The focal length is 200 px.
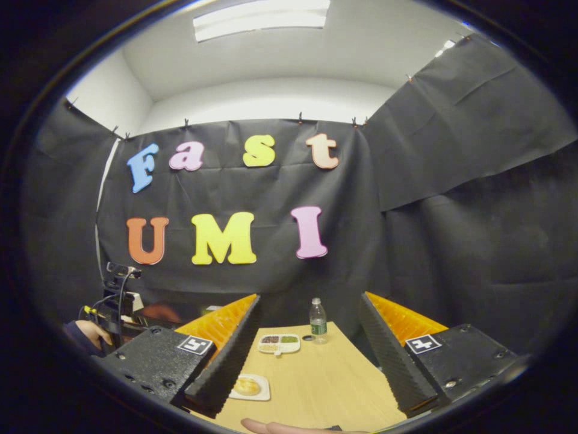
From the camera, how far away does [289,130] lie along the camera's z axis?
120.1cm

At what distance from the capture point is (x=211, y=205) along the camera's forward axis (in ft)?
3.312

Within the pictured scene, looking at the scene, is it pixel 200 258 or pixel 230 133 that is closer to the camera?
pixel 200 258

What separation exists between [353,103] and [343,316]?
6.418 ft

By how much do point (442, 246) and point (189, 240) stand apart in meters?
1.214

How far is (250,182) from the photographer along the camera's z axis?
1072 millimetres

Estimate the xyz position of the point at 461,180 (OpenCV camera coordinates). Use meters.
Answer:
(0.616, -0.158, 0.480)

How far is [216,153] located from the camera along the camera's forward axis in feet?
3.577

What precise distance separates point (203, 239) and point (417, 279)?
1112mm

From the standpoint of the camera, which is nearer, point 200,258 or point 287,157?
point 200,258

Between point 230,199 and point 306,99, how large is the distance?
1179 millimetres

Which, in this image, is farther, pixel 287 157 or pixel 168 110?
pixel 168 110

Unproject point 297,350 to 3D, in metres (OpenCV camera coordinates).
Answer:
(0.013, 0.549, 0.548)

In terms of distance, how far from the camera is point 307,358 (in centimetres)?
49.7

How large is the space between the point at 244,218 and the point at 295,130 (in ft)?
2.466

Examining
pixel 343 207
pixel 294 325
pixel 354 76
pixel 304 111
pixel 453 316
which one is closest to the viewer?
pixel 453 316

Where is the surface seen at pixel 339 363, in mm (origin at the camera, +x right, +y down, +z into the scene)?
(147, 535, 437)

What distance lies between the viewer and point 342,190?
1.088m

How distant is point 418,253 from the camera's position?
2.460ft

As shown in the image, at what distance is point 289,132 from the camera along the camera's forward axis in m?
1.197

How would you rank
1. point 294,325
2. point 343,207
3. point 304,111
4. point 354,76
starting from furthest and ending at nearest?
1. point 354,76
2. point 304,111
3. point 343,207
4. point 294,325

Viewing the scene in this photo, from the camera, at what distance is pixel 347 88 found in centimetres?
152.5

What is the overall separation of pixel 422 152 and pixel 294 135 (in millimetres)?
818
